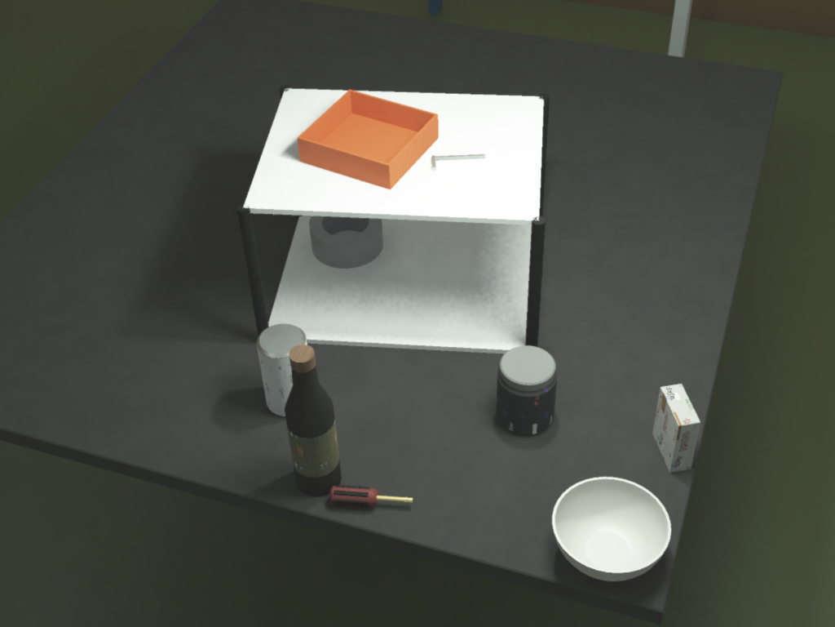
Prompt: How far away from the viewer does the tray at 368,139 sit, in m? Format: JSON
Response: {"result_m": 1.62}

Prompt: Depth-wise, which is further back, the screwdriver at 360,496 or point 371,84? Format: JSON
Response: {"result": "point 371,84"}

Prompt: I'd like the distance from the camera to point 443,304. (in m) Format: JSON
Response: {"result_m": 1.72}

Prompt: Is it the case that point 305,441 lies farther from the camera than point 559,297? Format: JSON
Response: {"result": false}

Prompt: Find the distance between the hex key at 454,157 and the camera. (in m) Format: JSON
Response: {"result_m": 1.58}

